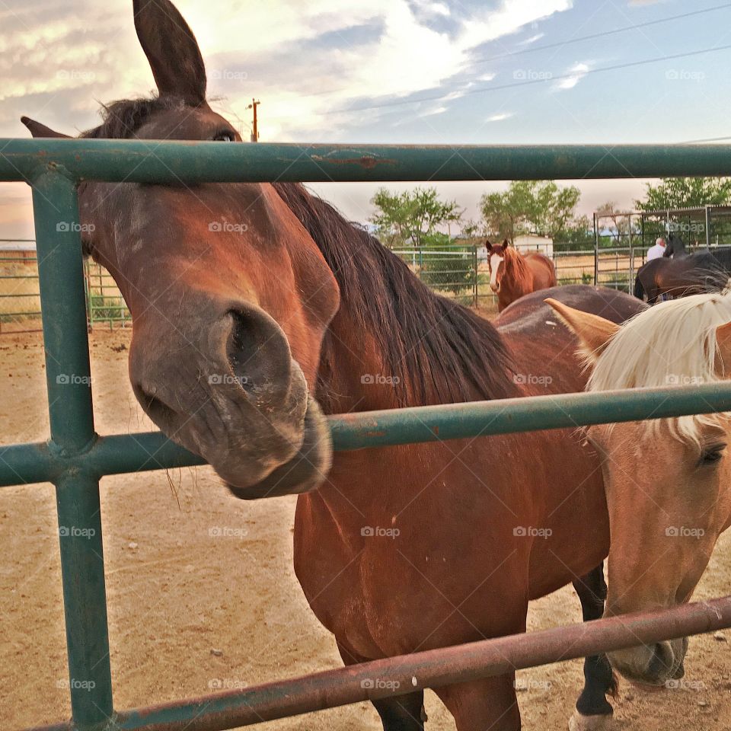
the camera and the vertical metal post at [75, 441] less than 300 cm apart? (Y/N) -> Y
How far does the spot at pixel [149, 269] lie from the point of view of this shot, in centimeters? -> 181.0 cm
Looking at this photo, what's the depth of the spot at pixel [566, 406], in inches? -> 70.4 in
